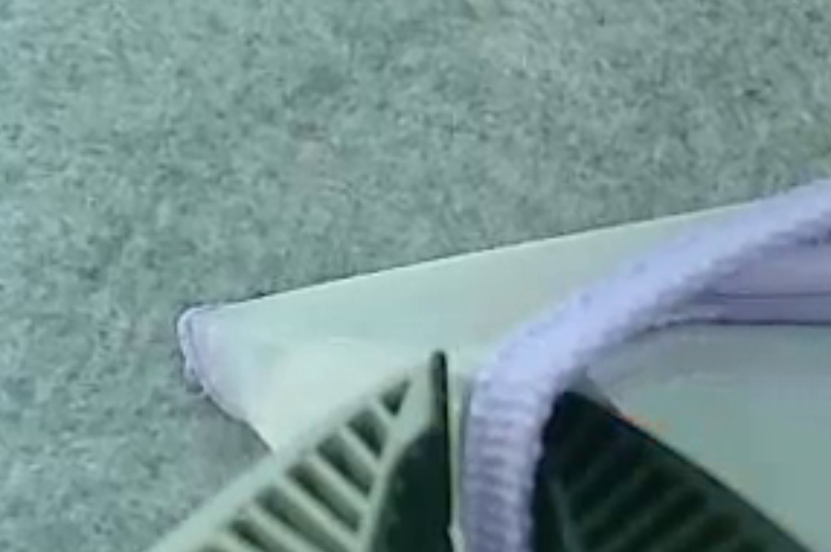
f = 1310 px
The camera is 30 cm above the floor.
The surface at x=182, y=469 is 0 cm above the floor.
